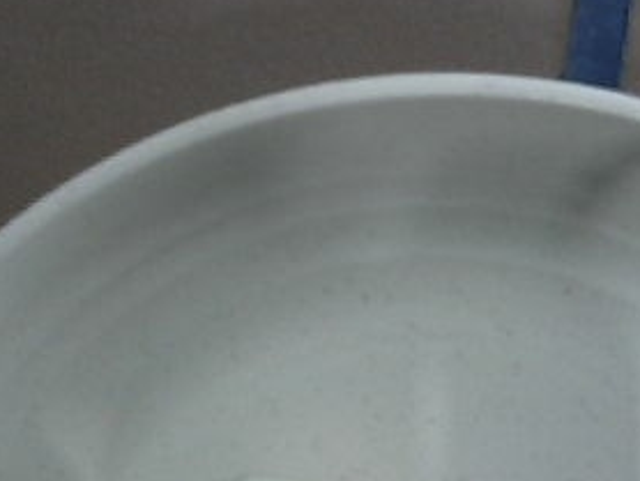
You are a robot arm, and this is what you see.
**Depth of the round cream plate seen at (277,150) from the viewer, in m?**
0.159 meters

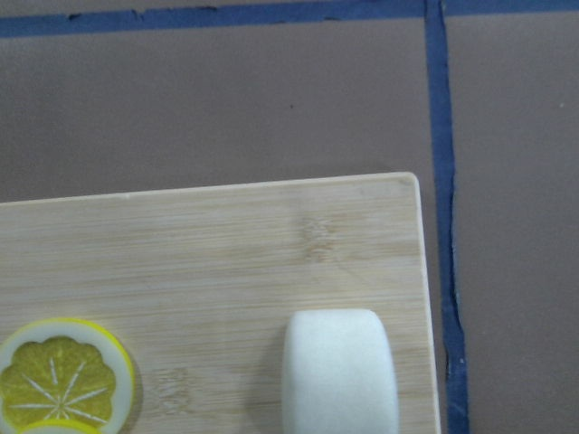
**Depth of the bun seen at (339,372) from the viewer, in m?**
0.132 meters

